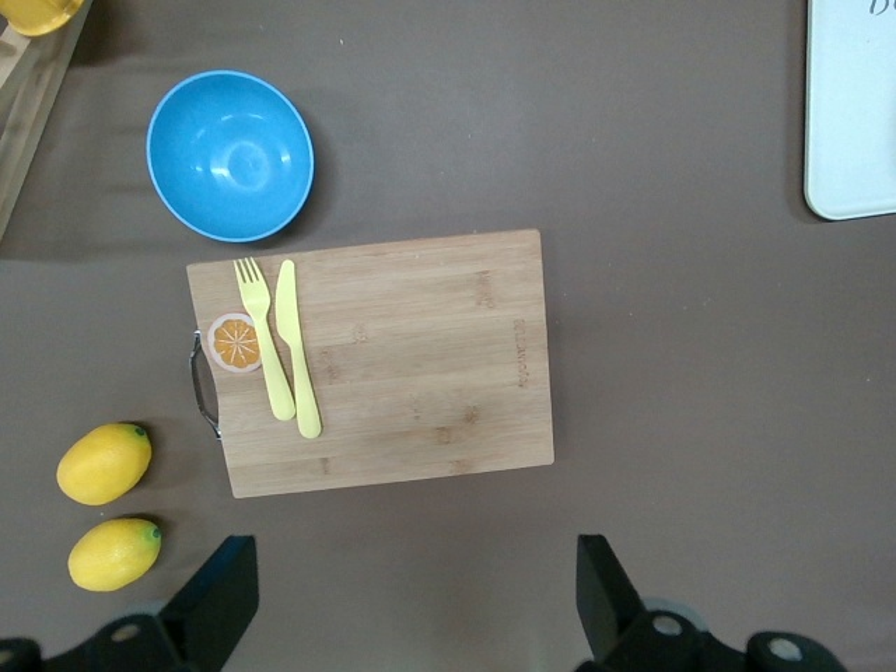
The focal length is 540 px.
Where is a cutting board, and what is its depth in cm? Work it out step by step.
Position in the image: (406, 378)
Edge pixels: (215, 381), (546, 346)
Apparent size = sqrt((546 - 215)^2 + (381 - 346)^2) = 333 px
Real size ≈ 32.2 cm
Depth = focal length * real size / apparent size = 540 * 32.2 / 333 = 52.2 cm
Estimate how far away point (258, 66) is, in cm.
47.7
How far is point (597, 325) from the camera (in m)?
0.541
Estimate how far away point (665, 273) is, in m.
0.534
